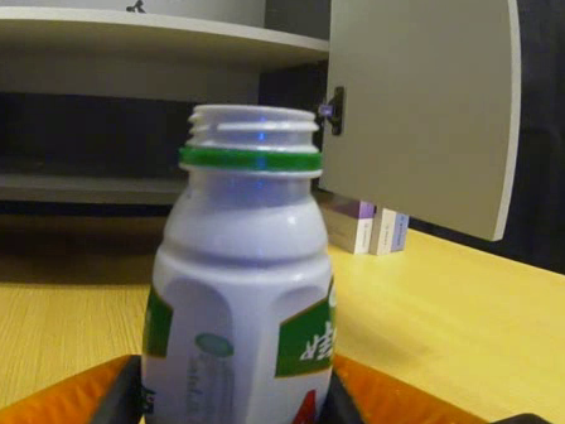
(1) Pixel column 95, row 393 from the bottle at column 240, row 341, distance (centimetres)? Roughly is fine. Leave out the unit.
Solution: 6
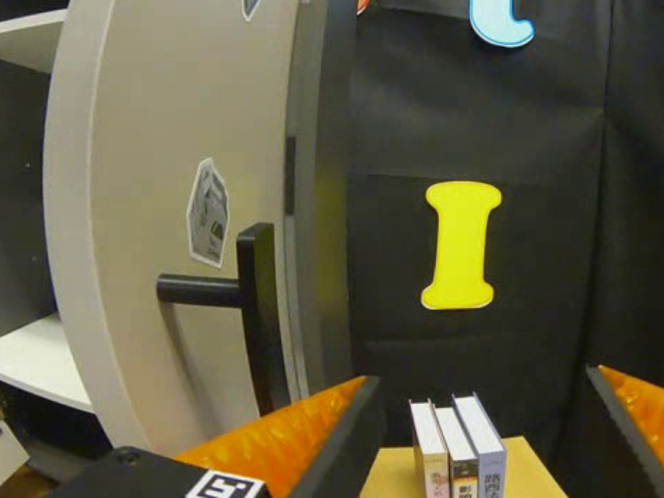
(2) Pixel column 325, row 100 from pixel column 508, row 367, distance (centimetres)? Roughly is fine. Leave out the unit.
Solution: 98
